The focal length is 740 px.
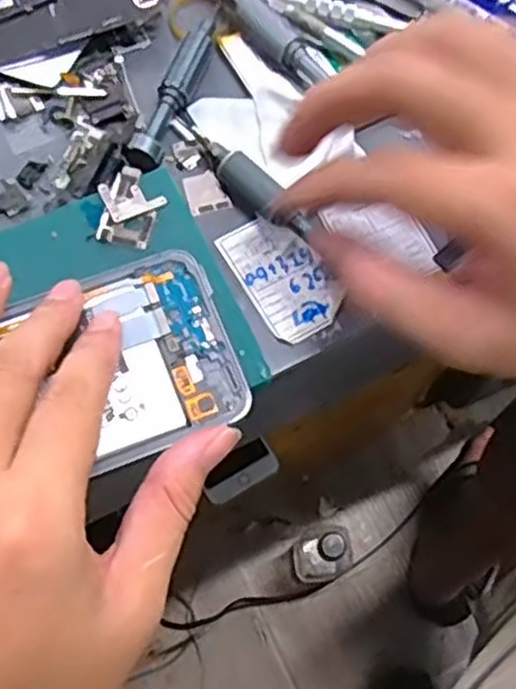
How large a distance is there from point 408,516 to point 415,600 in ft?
0.352

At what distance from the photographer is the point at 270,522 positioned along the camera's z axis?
3.231ft

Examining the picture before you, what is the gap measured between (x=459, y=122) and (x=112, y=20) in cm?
20.7

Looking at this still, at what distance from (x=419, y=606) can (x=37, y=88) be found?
0.825m

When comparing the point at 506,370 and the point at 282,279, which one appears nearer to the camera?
the point at 506,370

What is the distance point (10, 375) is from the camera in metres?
0.240

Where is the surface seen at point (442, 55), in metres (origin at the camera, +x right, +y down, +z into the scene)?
(0.059, -0.092, 0.238)

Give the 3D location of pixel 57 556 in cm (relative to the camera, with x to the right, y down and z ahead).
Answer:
(-5.7, 6.1, 21.3)

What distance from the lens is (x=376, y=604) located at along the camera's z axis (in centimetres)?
94.9

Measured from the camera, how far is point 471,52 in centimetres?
24.2

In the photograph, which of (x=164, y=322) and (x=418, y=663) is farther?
(x=418, y=663)

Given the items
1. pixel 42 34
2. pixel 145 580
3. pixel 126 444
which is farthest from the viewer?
pixel 42 34

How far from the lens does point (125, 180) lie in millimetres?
323

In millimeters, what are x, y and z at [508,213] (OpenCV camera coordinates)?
(76, -40, 226)

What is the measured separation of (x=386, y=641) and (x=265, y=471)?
1.220ft

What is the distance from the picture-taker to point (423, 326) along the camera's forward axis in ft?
0.854

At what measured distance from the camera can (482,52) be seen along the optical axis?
245 mm

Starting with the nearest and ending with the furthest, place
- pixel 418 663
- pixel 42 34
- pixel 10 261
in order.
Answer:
pixel 10 261 → pixel 42 34 → pixel 418 663

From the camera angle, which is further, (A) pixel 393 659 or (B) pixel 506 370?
(A) pixel 393 659

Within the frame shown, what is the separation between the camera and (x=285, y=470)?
0.997 metres

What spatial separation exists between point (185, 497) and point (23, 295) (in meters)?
0.110

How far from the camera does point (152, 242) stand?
315mm

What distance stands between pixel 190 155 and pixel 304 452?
0.706 metres
